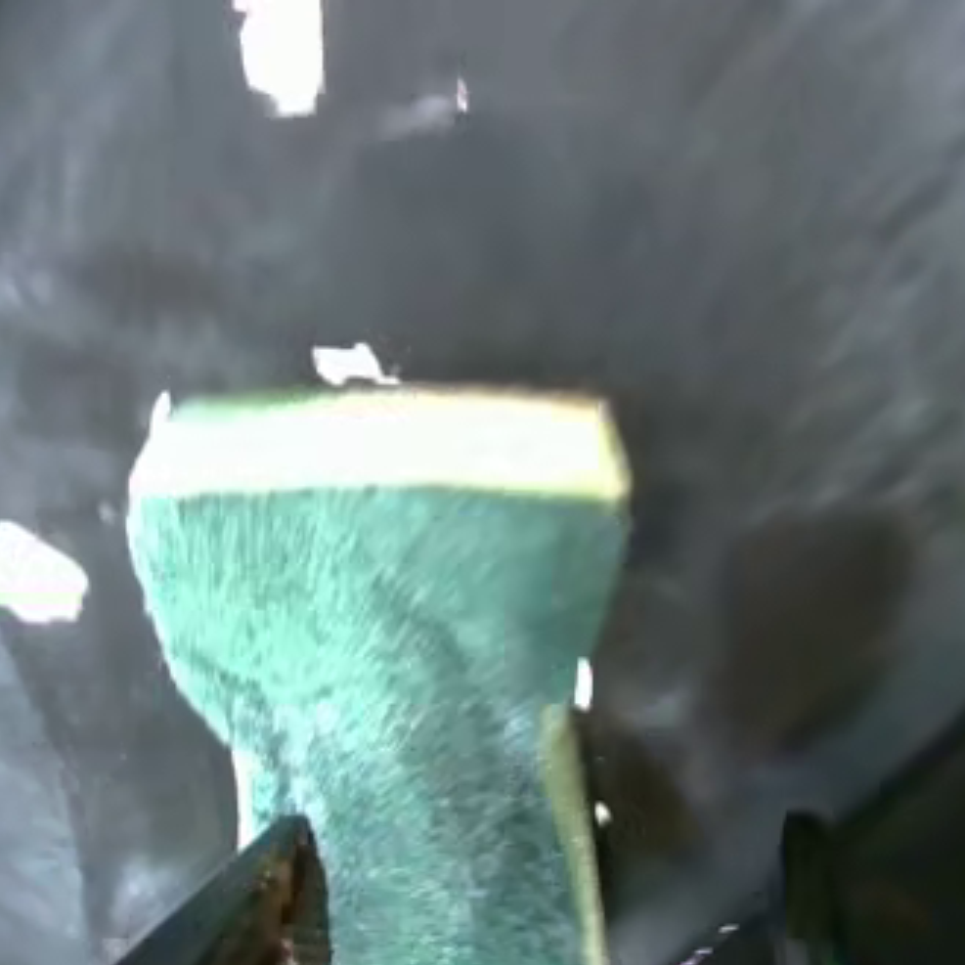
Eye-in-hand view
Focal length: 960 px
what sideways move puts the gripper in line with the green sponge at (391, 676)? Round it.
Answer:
2 cm to the left.
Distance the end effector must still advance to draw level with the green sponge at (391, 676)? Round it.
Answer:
About 4 cm.
